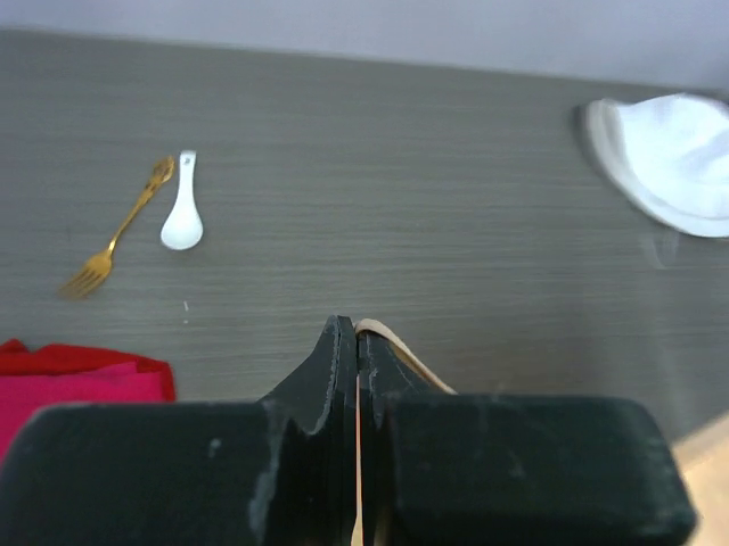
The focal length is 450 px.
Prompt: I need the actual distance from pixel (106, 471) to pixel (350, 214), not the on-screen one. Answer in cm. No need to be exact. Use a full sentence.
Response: Measured point to point, pixel (106, 471) and pixel (350, 214) are 52 centimeters apart.

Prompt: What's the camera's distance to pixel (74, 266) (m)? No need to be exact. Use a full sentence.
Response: Pixel (74, 266) lies at roughly 0.47 meters from the camera.

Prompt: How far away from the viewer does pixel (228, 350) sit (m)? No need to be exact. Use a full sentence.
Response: From the viewpoint of this photo, pixel (228, 350) is 0.47 meters away.

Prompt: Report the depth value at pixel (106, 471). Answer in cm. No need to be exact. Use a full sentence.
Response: The range from the camera to pixel (106, 471) is 3 centimeters.

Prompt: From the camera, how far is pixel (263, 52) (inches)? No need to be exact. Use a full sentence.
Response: Measured from the camera, pixel (263, 52) is 23 inches away.

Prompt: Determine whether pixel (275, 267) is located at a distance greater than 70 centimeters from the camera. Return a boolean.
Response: False

